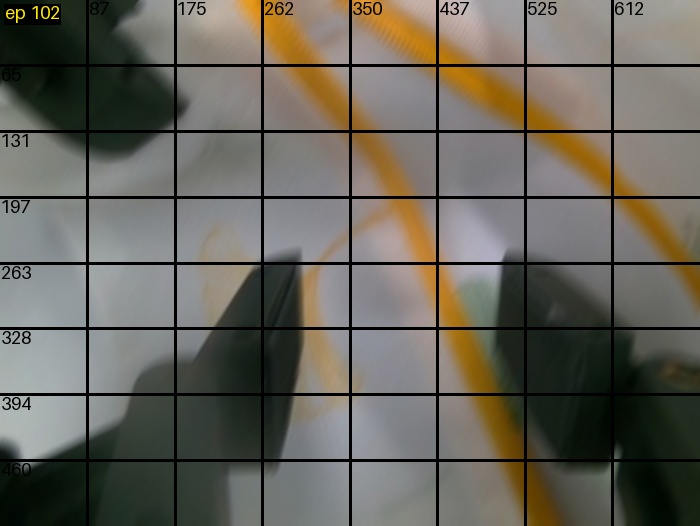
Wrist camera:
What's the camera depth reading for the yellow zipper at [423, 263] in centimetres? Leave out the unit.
10.2

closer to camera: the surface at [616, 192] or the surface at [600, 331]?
surface at [600, 331]

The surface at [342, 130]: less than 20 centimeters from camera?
Yep.

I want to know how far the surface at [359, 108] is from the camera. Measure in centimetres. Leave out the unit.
11.3

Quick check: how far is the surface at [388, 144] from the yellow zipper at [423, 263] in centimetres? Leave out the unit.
2.9

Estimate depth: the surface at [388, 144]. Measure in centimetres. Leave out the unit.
10.9

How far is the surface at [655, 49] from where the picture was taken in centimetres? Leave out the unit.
10.0

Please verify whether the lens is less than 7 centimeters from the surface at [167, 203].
Nope.

